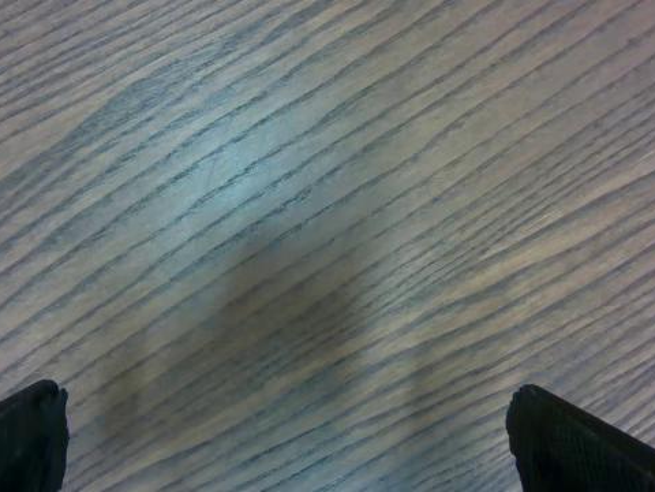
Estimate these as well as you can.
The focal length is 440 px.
Need depth of the surface at (225, 234) from the camera.
[A] 16.0 centimeters
[B] 7.6 centimeters
Answer:
[A] 16.0 centimeters
Give me the direct distance from the surface at (190, 439) to the surface at (513, 418).
[A] 11.3 centimeters
[B] 20.0 centimeters
Answer:
[A] 11.3 centimeters
Tell me the distance from the camera to the surface at (190, 439).
[A] 8.5 centimeters
[B] 15.8 centimeters
[C] 4.6 centimeters
Answer:
[B] 15.8 centimeters
Give the depth of the surface at (246, 283) relative to the camera.
[A] 37.4 centimeters
[B] 57.0 centimeters
[C] 24.5 centimeters
[D] 16.1 centimeters
Answer:
[D] 16.1 centimeters
How far apart are the surface at (251, 268) and the surface at (429, 59) in real space, point to point?
[A] 19.7 centimeters
[B] 10.5 centimeters
[C] 36.9 centimeters
[D] 5.6 centimeters
Answer:
[B] 10.5 centimeters
